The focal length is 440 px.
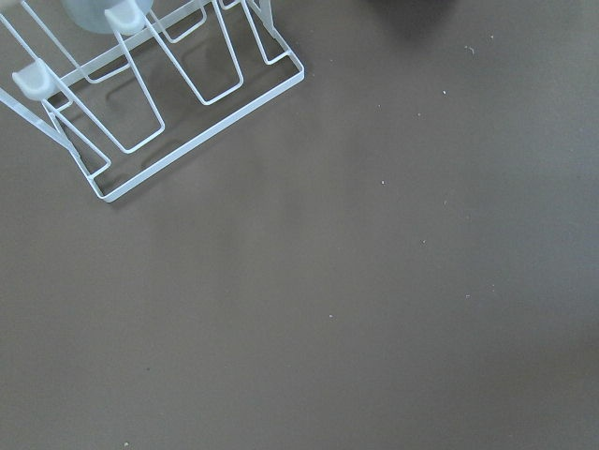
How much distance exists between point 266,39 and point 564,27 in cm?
30.2

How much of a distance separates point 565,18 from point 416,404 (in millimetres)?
406

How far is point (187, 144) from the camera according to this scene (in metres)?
0.412

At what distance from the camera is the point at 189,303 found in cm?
38.9

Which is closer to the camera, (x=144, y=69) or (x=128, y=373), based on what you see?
(x=128, y=373)

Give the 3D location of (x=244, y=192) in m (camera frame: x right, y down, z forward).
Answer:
(-0.052, -0.033, 0.409)

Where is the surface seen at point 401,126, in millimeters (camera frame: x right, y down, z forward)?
(97, -98, 419)

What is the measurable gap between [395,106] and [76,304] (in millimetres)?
350

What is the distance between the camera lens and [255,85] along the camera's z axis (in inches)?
16.93

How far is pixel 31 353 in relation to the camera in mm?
384

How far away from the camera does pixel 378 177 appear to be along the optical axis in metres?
0.409

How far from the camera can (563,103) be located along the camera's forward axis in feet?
1.378

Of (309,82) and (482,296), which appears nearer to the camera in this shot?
(482,296)

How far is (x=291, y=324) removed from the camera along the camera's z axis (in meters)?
0.384

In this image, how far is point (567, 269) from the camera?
0.388 metres

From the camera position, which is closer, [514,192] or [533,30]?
[514,192]

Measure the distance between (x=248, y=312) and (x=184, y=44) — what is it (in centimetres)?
27.5
